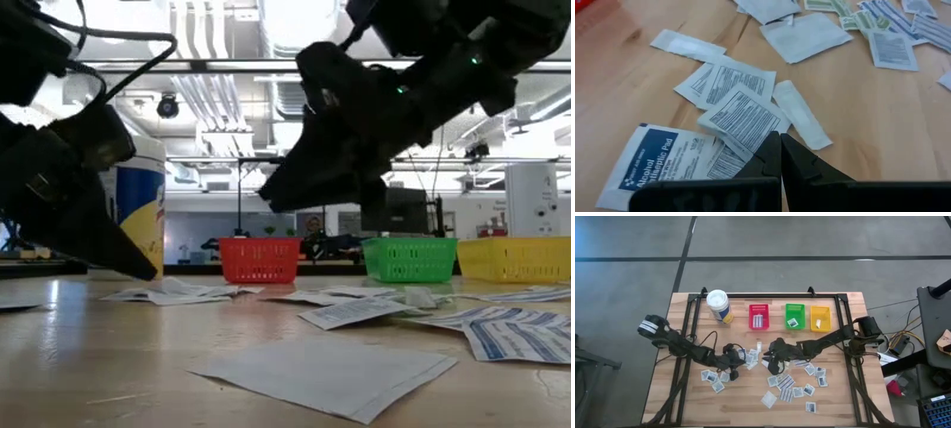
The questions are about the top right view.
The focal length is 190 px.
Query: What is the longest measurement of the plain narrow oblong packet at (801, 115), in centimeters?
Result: 6.0
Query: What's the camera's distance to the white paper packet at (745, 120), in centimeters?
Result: 13.2
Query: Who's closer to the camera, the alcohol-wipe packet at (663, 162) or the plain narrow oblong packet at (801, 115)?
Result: alcohol-wipe packet
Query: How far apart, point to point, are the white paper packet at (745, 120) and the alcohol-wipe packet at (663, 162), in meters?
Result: 0.056
